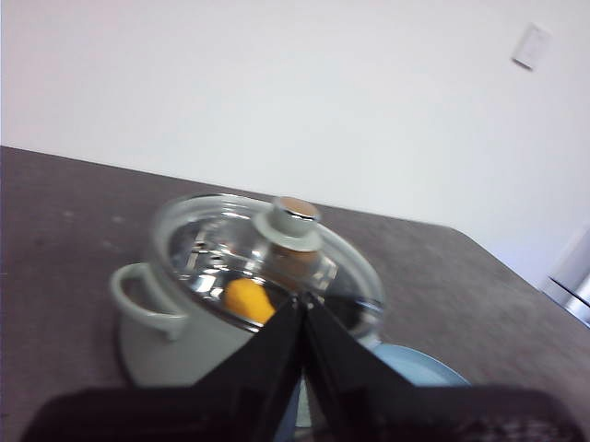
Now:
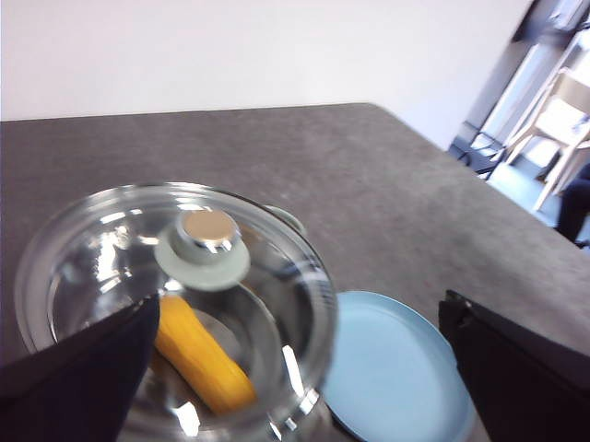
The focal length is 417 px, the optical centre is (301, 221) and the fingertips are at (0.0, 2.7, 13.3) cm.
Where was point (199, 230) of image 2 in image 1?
[291, 206]
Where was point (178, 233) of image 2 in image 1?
[273, 209]
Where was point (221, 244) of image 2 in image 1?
[305, 218]
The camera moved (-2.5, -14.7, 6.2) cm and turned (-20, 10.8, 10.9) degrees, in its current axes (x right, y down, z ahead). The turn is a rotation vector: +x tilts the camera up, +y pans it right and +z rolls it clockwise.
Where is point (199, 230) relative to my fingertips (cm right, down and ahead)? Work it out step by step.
Match in image 1: (291, 206)
Lens distortion: small
Corrected for the turn = (291, 206) rotated by (20, -10.8, -10.9) degrees = (189, 61)
Shift in y = 61 - 230 = -169 px
Pixels from centre = 61 - 221 = -160 px
Depth = (focal length * move down - pixels from centre * move ahead) / shift = (417 * (-14.7) - (-160) * 6.2) / (-169) = (-6129.9 - (-992)) / (-169) = -5137.9 / (-169) = 30.4 cm
Right of the camera = (x - centre x) * depth / focal length = (199 - 301) * 30.4 / 417 = -7.4 cm
Down from the camera = (y - centre y) * depth / focal length = (230 - 221) * 30.4 / 417 = 0.7 cm
From the fingertips = (right, down, depth) - fingertips = (-7.4, 0.7, 30.4) - (0.0, 2.7, 13.3) = (-7.4, -2.0, 17.1) cm
Would the fingertips close on that exact spot? no
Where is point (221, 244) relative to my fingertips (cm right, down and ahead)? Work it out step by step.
Match in image 1: (305, 218)
Lens distortion: small
Corrected for the turn = (305, 218) rotated by (20, -10.8, -10.9) degrees = (207, 72)
Shift in y = 72 - 244 = -172 px
Pixels from centre = 72 - 221 = -149 px
Depth = (focal length * move down - pixels from centre * move ahead) / shift = (417 * (-14.7) - (-149) * 6.2) / (-172) = (-6129.9 - (-923.8)) / (-172) = -5206.1 / (-172) = 30.3 cm
Right of the camera = (x - centre x) * depth / focal length = (221 - 301) * 30.3 / 417 = -5.8 cm
Down from the camera = (y - centre y) * depth / focal length = (244 - 221) * 30.3 / 417 = 1.7 cm
From the fingertips = (right, down, depth) - fingertips = (-5.8, 1.7, 30.3) - (0.0, 2.7, 13.3) = (-5.8, -1.0, 17.0) cm
Would the fingertips close on that exact spot? no
